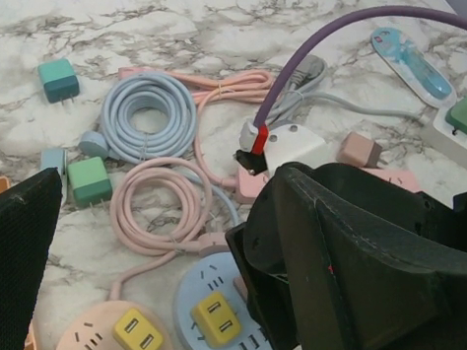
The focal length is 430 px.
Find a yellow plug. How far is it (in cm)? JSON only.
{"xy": [214, 315], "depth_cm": 37.0}
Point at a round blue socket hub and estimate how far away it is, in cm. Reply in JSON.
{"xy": [209, 278], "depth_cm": 42.9}
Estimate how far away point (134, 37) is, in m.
0.618
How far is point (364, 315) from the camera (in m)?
0.078
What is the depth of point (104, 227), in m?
0.470
